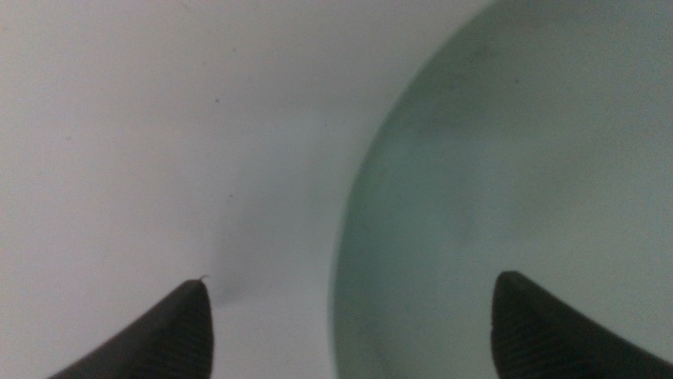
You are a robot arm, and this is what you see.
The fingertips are 0.03 m off the table.
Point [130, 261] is 0.00 m above the table.
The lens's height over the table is 0.15 m.
